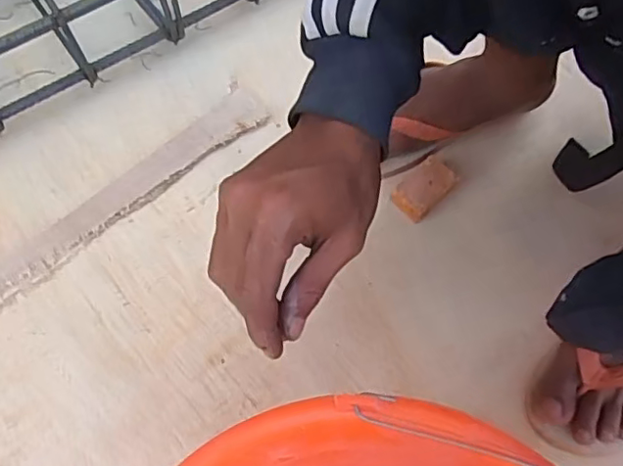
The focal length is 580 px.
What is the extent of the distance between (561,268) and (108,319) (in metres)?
0.400

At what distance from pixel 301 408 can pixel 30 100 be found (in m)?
0.445

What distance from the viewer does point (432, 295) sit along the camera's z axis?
51.7 centimetres

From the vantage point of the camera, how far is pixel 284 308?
0.296 m

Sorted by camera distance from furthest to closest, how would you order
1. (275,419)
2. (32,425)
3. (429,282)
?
(429,282) > (32,425) > (275,419)

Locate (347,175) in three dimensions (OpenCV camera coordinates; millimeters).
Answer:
(18, -28, 289)

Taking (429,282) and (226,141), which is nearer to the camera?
(429,282)

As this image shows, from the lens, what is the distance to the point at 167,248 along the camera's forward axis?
1.770 feet

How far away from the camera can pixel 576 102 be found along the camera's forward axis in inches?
22.94

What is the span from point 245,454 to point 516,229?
35.3cm

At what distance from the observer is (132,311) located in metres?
0.506

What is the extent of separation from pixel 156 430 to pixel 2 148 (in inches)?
12.57

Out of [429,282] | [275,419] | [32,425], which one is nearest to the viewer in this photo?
[275,419]

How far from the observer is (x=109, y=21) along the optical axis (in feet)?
2.131

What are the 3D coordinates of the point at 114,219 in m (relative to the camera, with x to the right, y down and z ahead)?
(-0.184, -0.012, 0.541)

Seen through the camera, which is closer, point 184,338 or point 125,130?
point 184,338

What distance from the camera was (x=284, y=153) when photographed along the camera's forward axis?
0.296 m

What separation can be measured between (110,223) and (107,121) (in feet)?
0.387

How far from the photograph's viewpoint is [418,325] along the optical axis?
507mm

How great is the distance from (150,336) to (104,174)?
0.567 ft

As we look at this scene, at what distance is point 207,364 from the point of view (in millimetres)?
488

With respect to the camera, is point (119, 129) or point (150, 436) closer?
point (150, 436)

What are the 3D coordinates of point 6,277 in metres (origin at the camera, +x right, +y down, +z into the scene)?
(-0.267, 0.039, 0.508)
